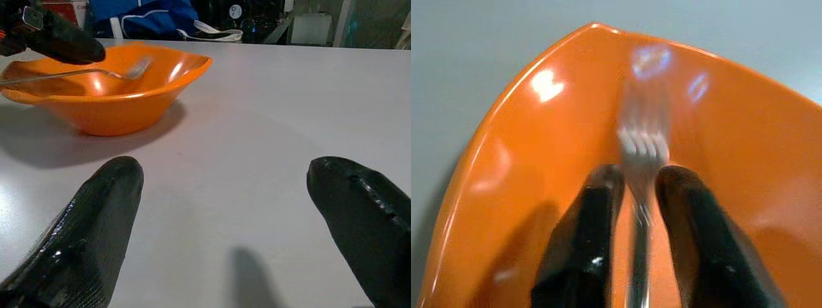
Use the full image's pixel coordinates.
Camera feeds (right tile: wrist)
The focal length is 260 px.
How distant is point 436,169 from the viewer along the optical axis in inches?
5.60

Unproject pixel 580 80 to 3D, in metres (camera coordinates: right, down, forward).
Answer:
(-0.018, -0.034, 0.122)

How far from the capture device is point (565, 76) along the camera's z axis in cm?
11.6

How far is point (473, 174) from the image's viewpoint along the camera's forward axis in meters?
0.087

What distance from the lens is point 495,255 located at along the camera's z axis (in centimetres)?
8.5

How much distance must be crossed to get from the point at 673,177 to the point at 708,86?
0.081 meters

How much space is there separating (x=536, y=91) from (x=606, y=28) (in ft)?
0.158

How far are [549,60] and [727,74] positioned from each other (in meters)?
0.098

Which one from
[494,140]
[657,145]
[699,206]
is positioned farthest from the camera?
[657,145]

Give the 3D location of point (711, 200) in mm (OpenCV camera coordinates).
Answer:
(26, 13, 73)

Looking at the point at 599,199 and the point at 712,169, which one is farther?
the point at 712,169

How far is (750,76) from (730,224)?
0.114 metres

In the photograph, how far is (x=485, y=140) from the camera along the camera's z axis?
0.093m

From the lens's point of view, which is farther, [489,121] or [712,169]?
[712,169]

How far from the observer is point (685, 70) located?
5.67 inches

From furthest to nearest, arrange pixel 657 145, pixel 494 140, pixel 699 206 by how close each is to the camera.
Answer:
pixel 657 145 > pixel 494 140 > pixel 699 206

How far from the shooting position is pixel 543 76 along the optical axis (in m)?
0.110

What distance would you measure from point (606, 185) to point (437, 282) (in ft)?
0.172

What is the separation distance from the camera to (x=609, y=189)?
7.9cm

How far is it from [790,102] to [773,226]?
7.3cm

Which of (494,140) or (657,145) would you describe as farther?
(657,145)

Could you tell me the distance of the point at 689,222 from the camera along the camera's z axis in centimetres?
6.7

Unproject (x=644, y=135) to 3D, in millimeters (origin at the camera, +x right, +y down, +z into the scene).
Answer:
(13, -9, 136)
